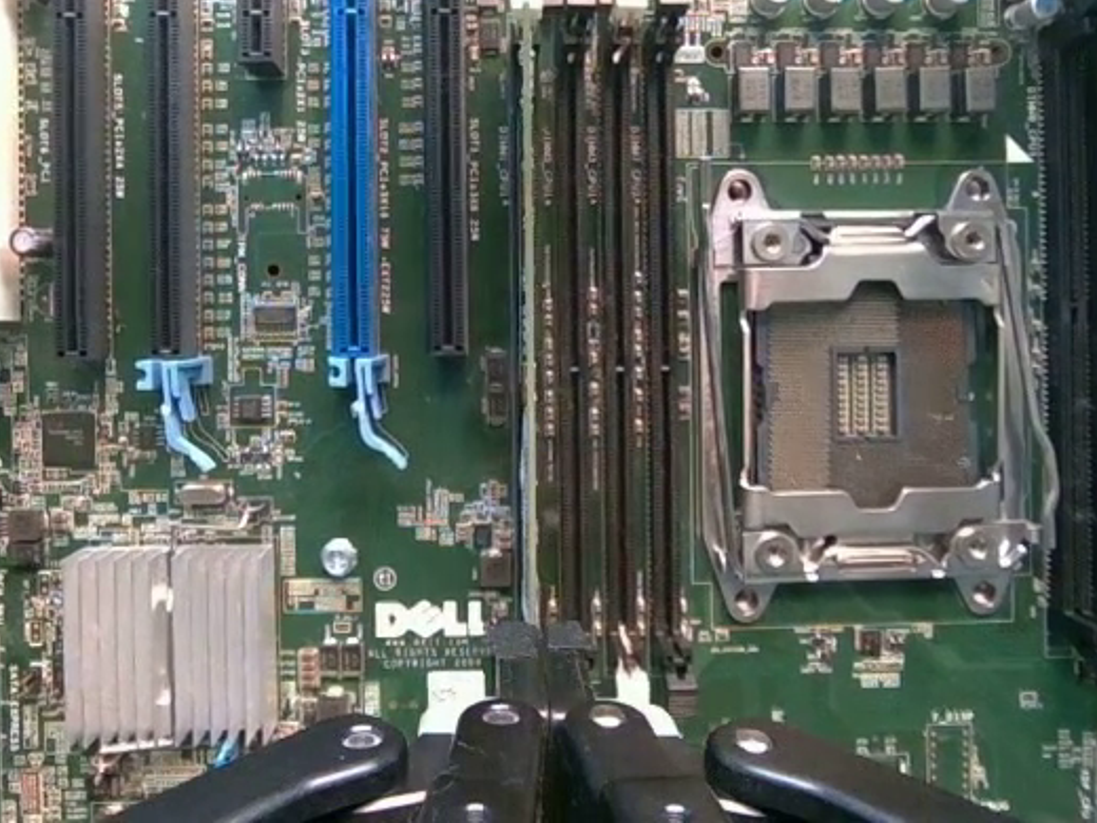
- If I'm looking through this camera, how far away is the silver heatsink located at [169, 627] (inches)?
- Estimated at 7.2 inches.
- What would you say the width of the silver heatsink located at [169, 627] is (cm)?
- 4.5 centimetres wide.
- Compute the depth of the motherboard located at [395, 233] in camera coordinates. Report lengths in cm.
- Roughly 19.0 centimetres.
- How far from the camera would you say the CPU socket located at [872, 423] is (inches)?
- Somewhere near 7.5 inches.
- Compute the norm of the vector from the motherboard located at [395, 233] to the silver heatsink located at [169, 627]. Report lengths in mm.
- Close to 101 millimetres.
